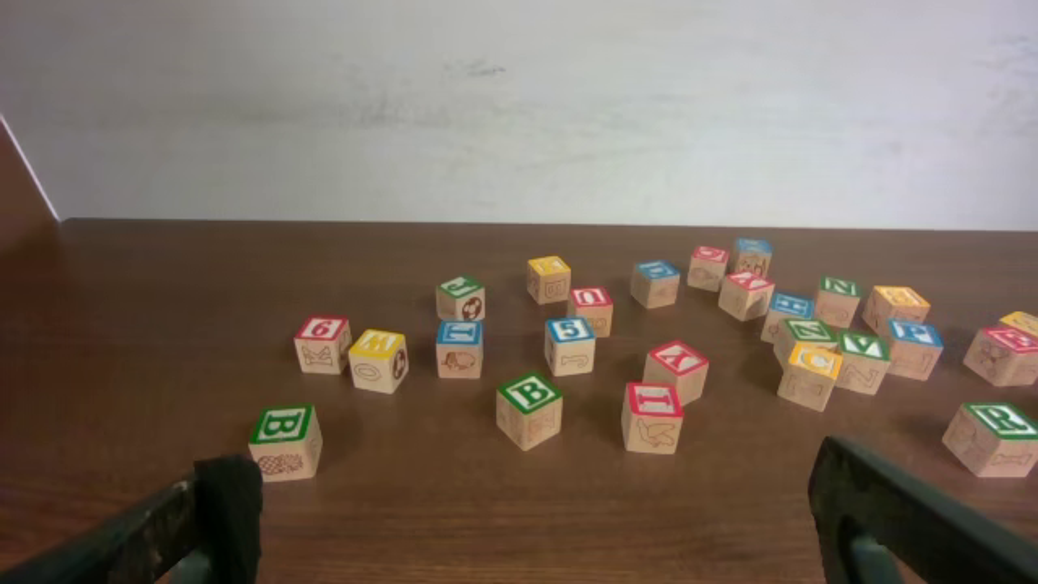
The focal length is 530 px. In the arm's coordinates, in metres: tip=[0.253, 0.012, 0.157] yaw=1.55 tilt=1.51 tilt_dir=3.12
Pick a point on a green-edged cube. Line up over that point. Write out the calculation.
Green-edged cube: at (286, 443)
Where the gripper would land: below the picture
Offset right in the picture ≈ -0.124 m
Offset up in the picture ≈ 0.140 m
Picture right, in the arm's axes = (cos(yaw), sin(yaw)) = (cos(1.55), sin(1.55)) = (0.021, 1.000)
Picture up, in the arm's axes = (-sin(yaw), cos(yaw)) = (-1.000, 0.021)
Move = offset right · picture right + offset up · picture up = -0.124 · (0.021, 1.000) + 0.140 · (-1.000, 0.021) = (-0.143, -0.121) m
Goal = tip + move = (0.253, 0.012) + (-0.143, -0.121) = (0.110, -0.109) m
Distance to move = √((-0.143)² + (-0.121)²) = 0.187 m
Lined up already (within 0.02 m)? 0.187 ≥ 0.02, so no
